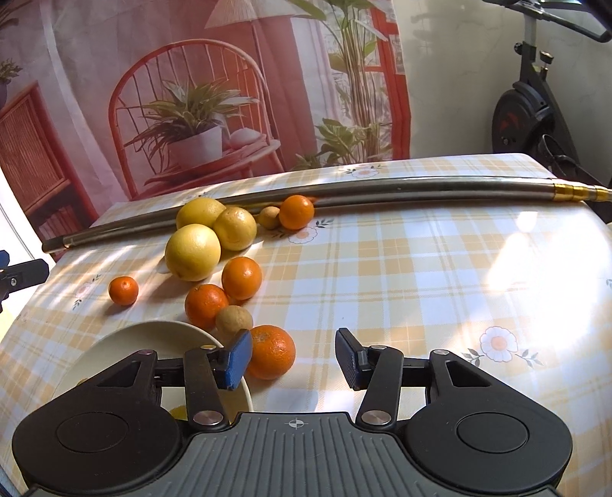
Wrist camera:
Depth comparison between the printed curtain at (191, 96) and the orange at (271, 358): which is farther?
The printed curtain.
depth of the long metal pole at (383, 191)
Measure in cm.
29.5 cm.
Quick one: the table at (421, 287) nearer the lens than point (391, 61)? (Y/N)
Y.
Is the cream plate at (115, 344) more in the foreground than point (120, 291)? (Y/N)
Y.
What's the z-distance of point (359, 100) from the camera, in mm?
727 mm.
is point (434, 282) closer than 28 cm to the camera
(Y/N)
Y.
